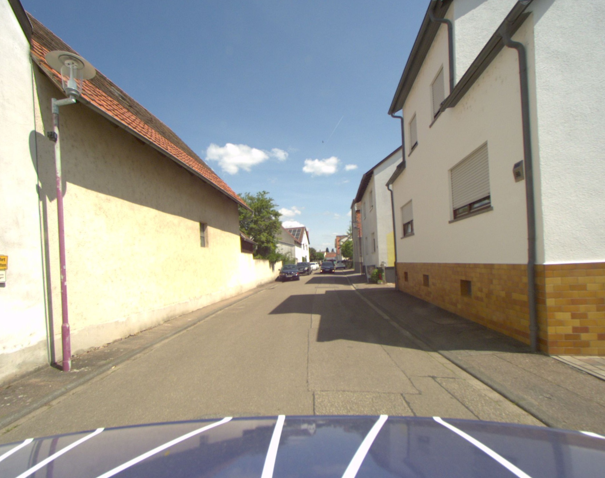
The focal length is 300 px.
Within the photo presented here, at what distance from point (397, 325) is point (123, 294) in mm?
6661

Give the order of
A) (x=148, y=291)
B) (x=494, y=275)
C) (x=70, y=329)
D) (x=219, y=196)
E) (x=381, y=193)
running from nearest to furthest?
(x=70, y=329) → (x=494, y=275) → (x=148, y=291) → (x=219, y=196) → (x=381, y=193)

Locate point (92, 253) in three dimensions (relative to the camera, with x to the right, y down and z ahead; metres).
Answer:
(-4.30, 0.29, 5.86)

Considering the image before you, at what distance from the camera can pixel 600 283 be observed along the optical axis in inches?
172

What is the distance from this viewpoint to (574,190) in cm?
449

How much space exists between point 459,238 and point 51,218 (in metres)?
8.19

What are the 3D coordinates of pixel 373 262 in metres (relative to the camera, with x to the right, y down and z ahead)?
(5.07, 1.75, 22.50)

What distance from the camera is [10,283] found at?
413 centimetres

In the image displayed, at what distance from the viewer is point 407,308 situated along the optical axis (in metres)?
9.53

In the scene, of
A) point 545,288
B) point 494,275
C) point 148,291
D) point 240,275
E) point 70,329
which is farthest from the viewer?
point 240,275

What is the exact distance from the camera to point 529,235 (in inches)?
194

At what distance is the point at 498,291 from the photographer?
18.8ft

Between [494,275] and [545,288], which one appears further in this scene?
[494,275]

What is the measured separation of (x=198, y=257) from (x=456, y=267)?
8.26 meters

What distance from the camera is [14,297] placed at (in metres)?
4.16

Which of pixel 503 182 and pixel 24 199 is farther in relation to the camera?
pixel 503 182

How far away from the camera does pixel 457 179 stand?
7.63 meters

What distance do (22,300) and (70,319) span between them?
1.00 metres

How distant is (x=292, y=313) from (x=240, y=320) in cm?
170

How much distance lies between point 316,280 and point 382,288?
8205 mm

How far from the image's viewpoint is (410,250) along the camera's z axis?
470 inches

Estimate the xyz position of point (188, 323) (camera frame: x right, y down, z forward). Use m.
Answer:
(-3.50, 2.58, 8.78)

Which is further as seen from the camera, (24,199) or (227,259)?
(227,259)
